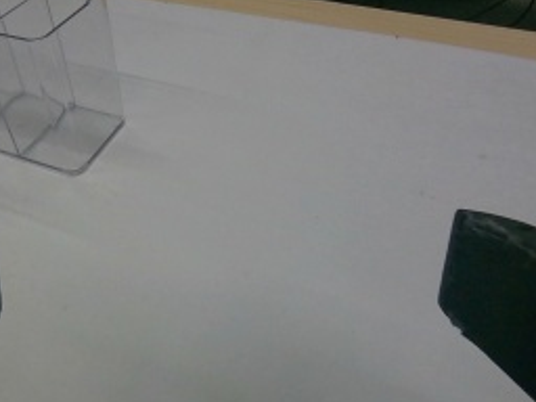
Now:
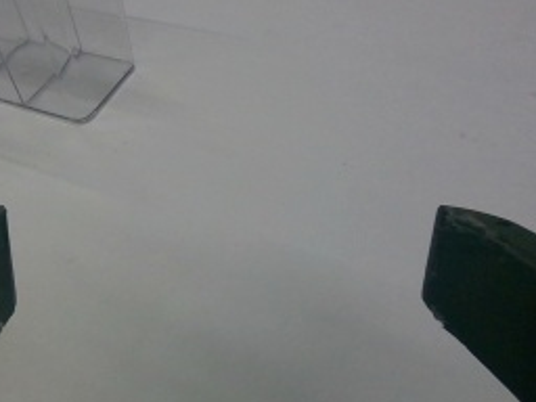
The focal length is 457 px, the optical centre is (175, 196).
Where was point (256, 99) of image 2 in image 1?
[239, 153]
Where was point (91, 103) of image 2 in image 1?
[84, 156]
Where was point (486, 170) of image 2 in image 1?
[449, 223]
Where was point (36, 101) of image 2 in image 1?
[31, 152]
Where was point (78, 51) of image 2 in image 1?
[72, 104]
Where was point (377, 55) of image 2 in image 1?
[350, 113]
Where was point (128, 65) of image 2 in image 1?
[119, 120]
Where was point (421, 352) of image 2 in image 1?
[393, 396]
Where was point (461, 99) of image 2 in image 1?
[426, 155]
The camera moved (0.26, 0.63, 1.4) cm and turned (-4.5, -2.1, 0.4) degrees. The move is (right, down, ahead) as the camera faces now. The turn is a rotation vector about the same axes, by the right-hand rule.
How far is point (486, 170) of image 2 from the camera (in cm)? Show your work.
Match in image 1: (449, 223)
Lens distortion: small
With the camera's turn undone = (449, 223) rotated by (4.5, 2.1, -0.4) degrees = (472, 185)
Shift in y = 185 - 170 = 15 px
Pixels from centre = 185 - 196 = -11 px
Depth = (focal length * move down - pixels from centre * move ahead) / shift = (457 * 0.63 - (-11) * 1.4) / 15 = (287.91 - (-15.4)) / 15 = 303.31 / 15 = 20.2 cm
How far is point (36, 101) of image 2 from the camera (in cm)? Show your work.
Match in image 1: (31, 152)
Lens distortion: small
With the camera's turn undone = (31, 152) rotated by (4.5, 2.1, -0.4) degrees = (47, 117)
Shift in y = 117 - 101 = 16 px
Pixels from centre = 117 - 196 = -79 px
Depth = (focal length * move down - pixels from centre * move ahead) / shift = (457 * 0.63 - (-79) * 1.4) / 16 = (287.91 - (-110.6)) / 16 = 398.51 / 16 = 24.9 cm
